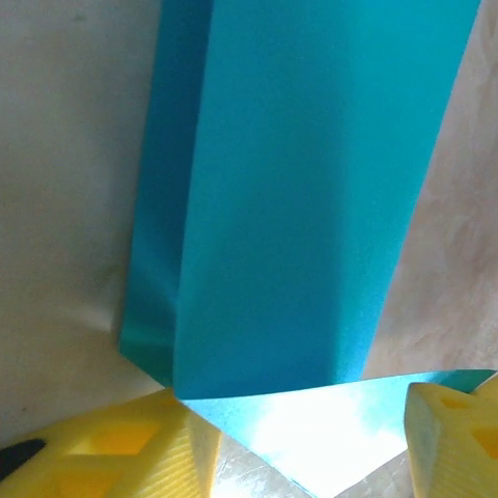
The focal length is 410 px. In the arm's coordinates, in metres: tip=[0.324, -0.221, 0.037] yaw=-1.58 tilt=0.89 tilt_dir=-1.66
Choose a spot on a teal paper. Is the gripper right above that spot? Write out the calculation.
Teal paper: at (283, 170)
Spot straight below the gripper: (249, 358)
Error right in the picture: about 0.011 m
Error up in the picture: about 0.048 m
Picture right, in the arm's axes = (cos(yaw), sin(yaw)) = (cos(-1.58), sin(-1.58)) = (-0.009, -1.000)
Picture up, in the arm's axes = (-sin(yaw), cos(yaw)) = (1.000, -0.009)
Move = error right * picture right + error up * picture up = 0.011 * (-0.009, -1.000) + 0.048 * (1.000, -0.009) = (0.048, -0.011) m
New position = tip + move = (0.324, -0.221) + (0.048, -0.011) = (0.372, -0.232) m
Length of the move = sqrt(0.048^2 + (-0.011)^2) = 0.049 m
Lined up (within 0.02 m)? 0.049 >= 0.02, so no
